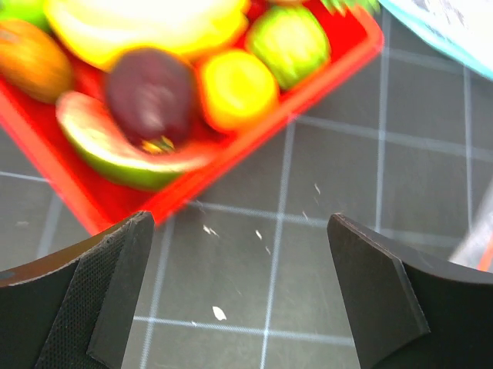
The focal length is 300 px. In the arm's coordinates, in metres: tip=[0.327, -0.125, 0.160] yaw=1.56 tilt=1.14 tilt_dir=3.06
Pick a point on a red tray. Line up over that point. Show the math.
Red tray: pixel (55, 159)
Going straight down, the gripper lands at: (220, 243)
Offset right in the image ≈ -0.119 m
Offset up in the image ≈ 0.051 m
Image right, in the arm's axes = (cos(yaw), sin(yaw)) = (cos(1.56), sin(1.56)) = (0.011, 1.000)
Image up, in the arm's axes = (-sin(yaw), cos(yaw)) = (-1.000, 0.011)
Move = offset right · image right + offset up · image up = -0.119 · (0.011, 1.000) + 0.051 · (-1.000, 0.011) = (-0.052, -0.118) m
New position = tip + move = (0.327, -0.125) + (-0.052, -0.118) = (0.275, -0.243) m
Distance to move = √((-0.052)² + (-0.118)²) = 0.129 m
Lined up already (within 0.02 m)? 0.129 ≥ 0.02, so no
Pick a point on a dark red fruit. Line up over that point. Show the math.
Dark red fruit: pixel (151, 86)
Going straight down, the gripper lands at: (220, 243)
Offset right in the image ≈ -0.057 m
Offset up in the image ≈ 0.105 m
Image right, in the arm's axes = (cos(yaw), sin(yaw)) = (cos(1.56), sin(1.56)) = (0.011, 1.000)
Image up, in the arm's axes = (-sin(yaw), cos(yaw)) = (-1.000, 0.011)
Move = offset right · image right + offset up · image up = -0.057 · (0.011, 1.000) + 0.105 · (-1.000, 0.011) = (-0.106, -0.056) m
New position = tip + move = (0.327, -0.125) + (-0.106, -0.056) = (0.221, -0.181) m
Distance to move = √((-0.106)² + (-0.056)²) = 0.120 m
Lined up already (within 0.02 m)? 0.120 ≥ 0.02, so no
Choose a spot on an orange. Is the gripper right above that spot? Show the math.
Orange: pixel (239, 88)
Going straight down, the gripper lands at: (220, 243)
Offset right in the image ≈ 0.010 m
Offset up in the image ≈ 0.123 m
Image right, in the arm's axes = (cos(yaw), sin(yaw)) = (cos(1.56), sin(1.56)) = (0.011, 1.000)
Image up, in the arm's axes = (-sin(yaw), cos(yaw)) = (-1.000, 0.011)
Move = offset right · image right + offset up · image up = 0.010 · (0.011, 1.000) + 0.123 · (-1.000, 0.011) = (-0.123, 0.011) m
New position = tip + move = (0.327, -0.125) + (-0.123, 0.011) = (0.204, -0.114) m
Distance to move = √((-0.123)² + 0.011²) = 0.123 m
Lined up (within 0.02 m)? 0.123 ≥ 0.02, so no
